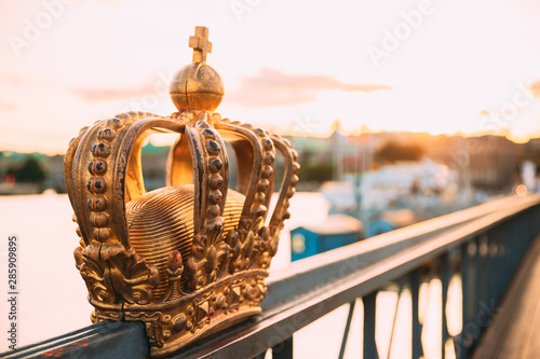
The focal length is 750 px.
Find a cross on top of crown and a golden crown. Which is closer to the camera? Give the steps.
Cross on top of crown: pixel (200, 44), depth ≈ 153.8 cm
Golden crown: pixel (178, 221), depth ≈ 136.1 cm
Comparison: 136.1 < 153.8
Closer: golden crown
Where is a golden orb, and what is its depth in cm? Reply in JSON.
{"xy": [197, 87], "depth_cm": 150.2}
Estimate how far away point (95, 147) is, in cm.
125.8
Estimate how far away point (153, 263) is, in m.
1.323
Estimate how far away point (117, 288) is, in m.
1.306
